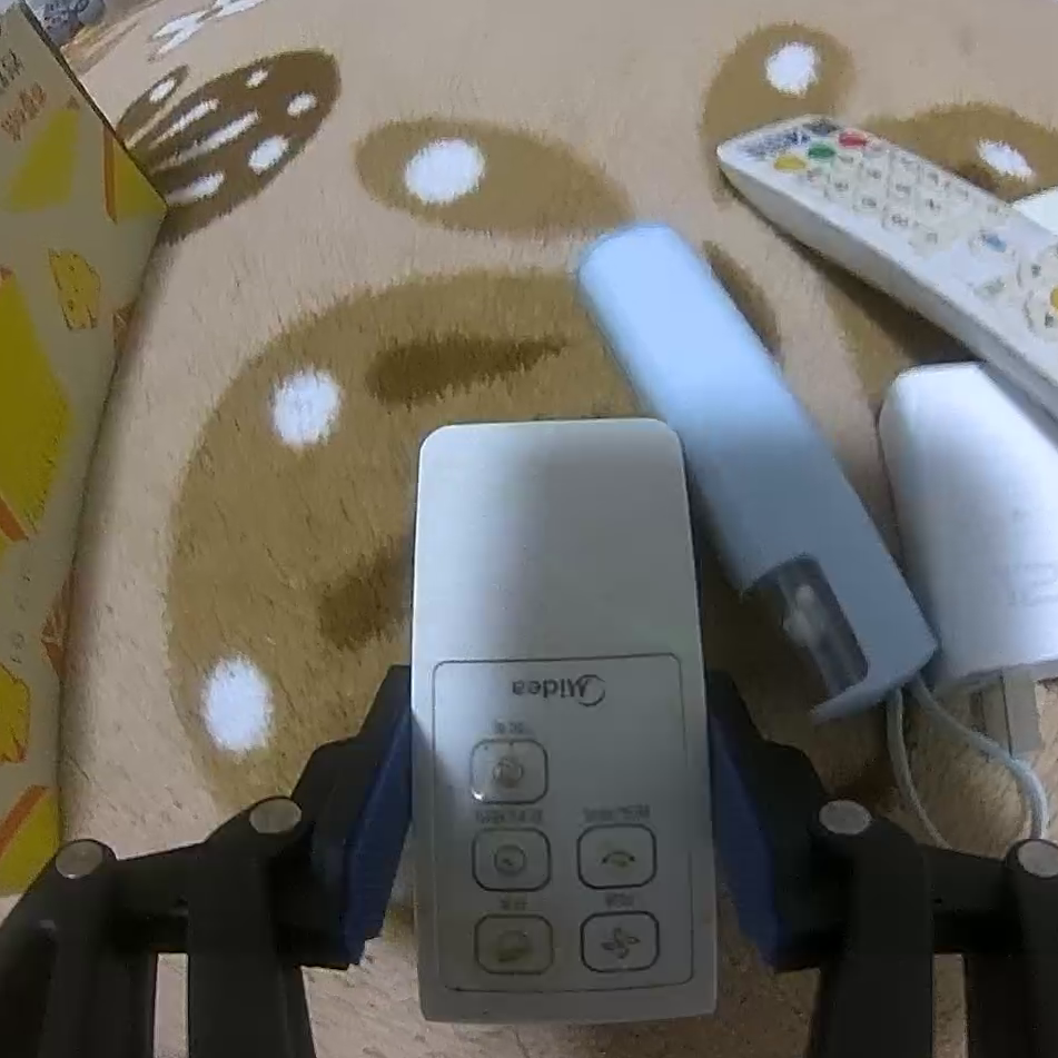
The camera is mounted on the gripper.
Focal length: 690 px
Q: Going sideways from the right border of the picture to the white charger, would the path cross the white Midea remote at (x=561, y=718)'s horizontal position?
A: no
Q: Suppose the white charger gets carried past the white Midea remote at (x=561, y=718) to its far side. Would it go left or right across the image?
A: left
